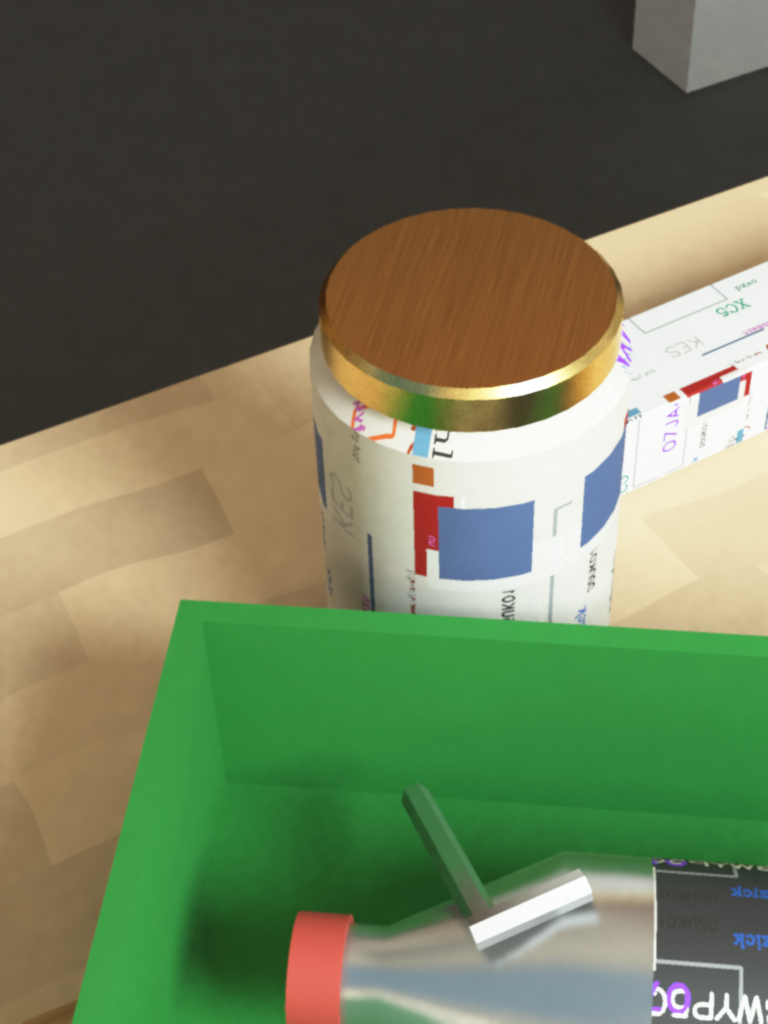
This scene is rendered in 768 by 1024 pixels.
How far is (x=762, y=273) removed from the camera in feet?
2.164

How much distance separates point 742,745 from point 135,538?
0.740 feet

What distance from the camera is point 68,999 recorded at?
1.630ft

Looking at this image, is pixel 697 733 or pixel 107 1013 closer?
pixel 107 1013

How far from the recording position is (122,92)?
230.9cm

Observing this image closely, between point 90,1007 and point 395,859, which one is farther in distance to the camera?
point 395,859

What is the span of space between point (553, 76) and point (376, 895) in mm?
1923

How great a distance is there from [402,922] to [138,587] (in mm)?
192

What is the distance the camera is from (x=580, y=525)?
498 mm

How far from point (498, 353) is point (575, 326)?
0.023 metres

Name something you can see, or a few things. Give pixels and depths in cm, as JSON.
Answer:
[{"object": "hex key", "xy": [474, 895], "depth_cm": 43.3}]

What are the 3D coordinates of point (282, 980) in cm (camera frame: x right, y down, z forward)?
(-2.8, 12.7, 49.5)

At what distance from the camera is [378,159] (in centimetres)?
218.6

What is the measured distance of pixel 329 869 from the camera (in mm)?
520

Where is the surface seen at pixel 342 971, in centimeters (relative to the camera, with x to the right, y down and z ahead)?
(-1.0, 11.2, 44.4)

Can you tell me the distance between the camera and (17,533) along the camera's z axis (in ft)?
2.051

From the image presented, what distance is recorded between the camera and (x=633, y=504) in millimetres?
626

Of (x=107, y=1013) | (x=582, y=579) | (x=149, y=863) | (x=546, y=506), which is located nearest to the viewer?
(x=107, y=1013)
